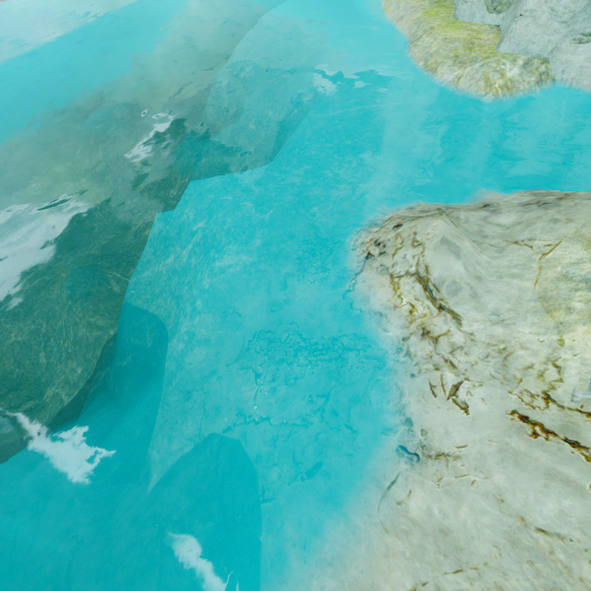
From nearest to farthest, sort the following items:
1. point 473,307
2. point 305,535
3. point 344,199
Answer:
point 305,535
point 473,307
point 344,199

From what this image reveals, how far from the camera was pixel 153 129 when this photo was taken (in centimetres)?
1872

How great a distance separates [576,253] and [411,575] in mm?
4491

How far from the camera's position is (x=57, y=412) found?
34.3 feet

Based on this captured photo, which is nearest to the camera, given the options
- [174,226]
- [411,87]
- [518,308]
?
[518,308]

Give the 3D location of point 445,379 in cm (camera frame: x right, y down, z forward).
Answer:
(210, 119, 414)

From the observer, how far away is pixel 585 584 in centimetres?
244

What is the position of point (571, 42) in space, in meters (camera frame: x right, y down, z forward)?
(7.29, -6.68, 7.82)

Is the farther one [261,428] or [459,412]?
[261,428]

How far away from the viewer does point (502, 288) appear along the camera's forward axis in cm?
444

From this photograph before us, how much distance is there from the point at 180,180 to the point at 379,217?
504 inches

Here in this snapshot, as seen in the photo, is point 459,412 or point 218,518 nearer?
point 459,412

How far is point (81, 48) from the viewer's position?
21516 millimetres

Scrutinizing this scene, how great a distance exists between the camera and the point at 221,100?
17.5 m

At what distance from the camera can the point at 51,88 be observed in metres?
20.3

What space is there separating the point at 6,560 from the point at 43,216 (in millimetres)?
19982

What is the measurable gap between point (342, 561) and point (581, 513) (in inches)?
96.0

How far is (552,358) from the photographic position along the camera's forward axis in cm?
359

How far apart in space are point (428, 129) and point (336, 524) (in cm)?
936

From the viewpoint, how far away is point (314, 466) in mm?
4168

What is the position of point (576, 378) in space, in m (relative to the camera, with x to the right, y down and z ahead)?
(3.20, 0.94, 3.37)

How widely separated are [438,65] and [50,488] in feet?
47.3
